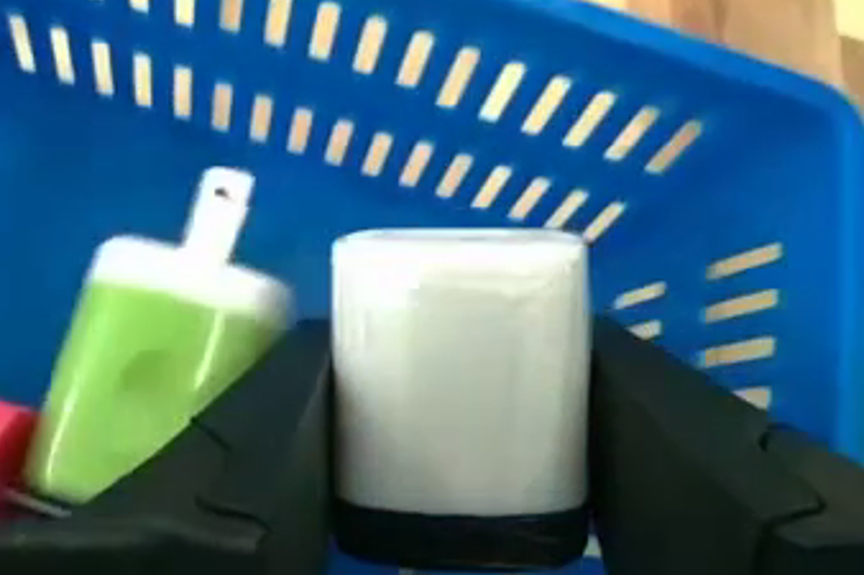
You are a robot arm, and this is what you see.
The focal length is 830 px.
hmm, the blue tray near [763, 149]... left of my hand or right?
right
From the hand camera, give the blue tray near [763, 149]'s vertical offset from the gripper centerline. Report lengths in mm. No need to be exact.
22 mm up
How far past the fingertips, in the pointing direction, is the blue tray near [763, 149] in mm? No need to be exact.
18 mm
What is the Euclidean distance from the gripper fingertips to the white charger cube near [461, 364] in mm? No need to be exact.
26 mm
